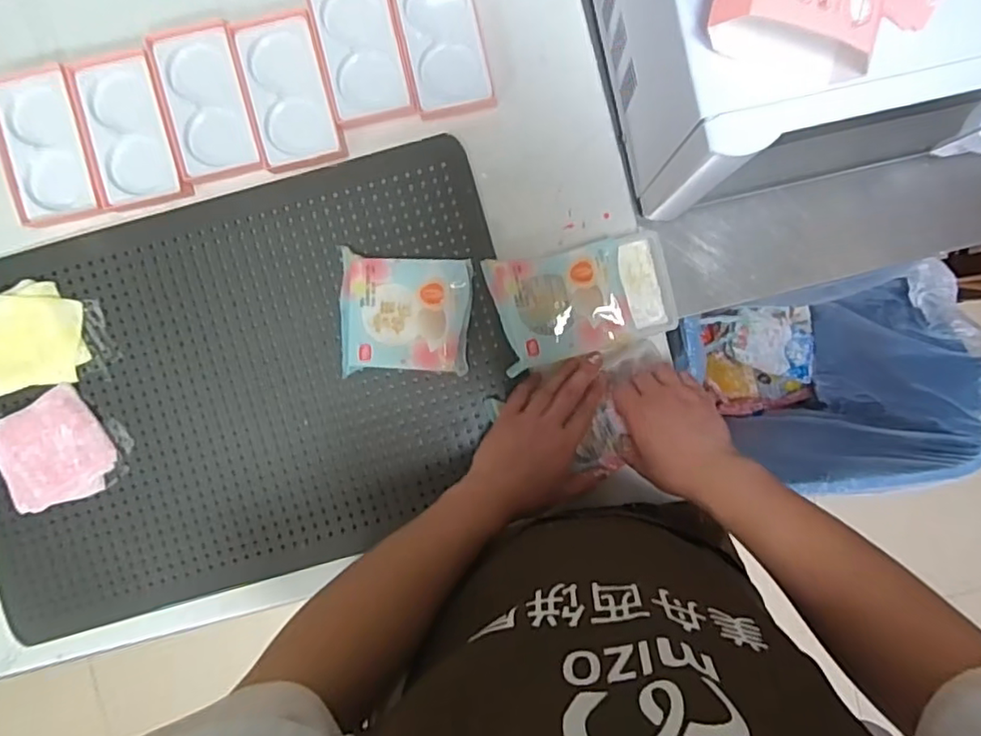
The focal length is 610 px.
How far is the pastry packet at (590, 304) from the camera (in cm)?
62.0
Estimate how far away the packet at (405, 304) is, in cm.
61.8
